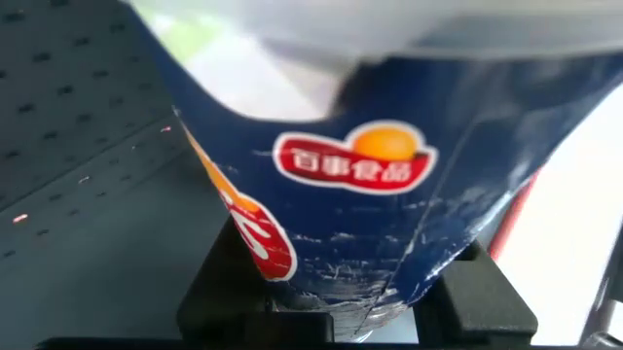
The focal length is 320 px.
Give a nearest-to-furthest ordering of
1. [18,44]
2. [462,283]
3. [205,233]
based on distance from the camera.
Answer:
[462,283]
[18,44]
[205,233]

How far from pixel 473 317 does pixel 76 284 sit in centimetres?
30.4

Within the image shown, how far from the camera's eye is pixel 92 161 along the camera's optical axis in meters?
0.266

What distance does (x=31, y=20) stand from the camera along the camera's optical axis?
0.195 metres

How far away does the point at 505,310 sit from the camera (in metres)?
0.069

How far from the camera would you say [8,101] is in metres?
0.204

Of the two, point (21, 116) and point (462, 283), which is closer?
point (462, 283)

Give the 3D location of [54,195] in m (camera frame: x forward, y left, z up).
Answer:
(0.255, 0.209, -0.014)

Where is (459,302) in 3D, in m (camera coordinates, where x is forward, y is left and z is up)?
(0.070, -0.033, -0.028)

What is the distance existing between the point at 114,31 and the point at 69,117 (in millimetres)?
73

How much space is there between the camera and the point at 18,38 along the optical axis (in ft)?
0.635

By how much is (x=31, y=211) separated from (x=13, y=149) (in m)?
0.055

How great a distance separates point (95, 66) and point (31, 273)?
178 millimetres

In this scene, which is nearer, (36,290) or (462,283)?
(462,283)

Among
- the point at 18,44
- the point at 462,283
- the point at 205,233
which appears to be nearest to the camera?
the point at 462,283

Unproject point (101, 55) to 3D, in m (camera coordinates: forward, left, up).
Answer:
(0.233, 0.155, 0.091)

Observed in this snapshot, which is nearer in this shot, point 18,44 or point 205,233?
point 18,44

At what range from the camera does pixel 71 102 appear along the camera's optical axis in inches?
9.18

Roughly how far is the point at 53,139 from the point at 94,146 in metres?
0.031

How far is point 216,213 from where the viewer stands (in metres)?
0.305

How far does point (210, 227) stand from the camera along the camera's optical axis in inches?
11.62

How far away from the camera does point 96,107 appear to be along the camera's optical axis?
9.79 inches

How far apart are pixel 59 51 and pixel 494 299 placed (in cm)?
27.8
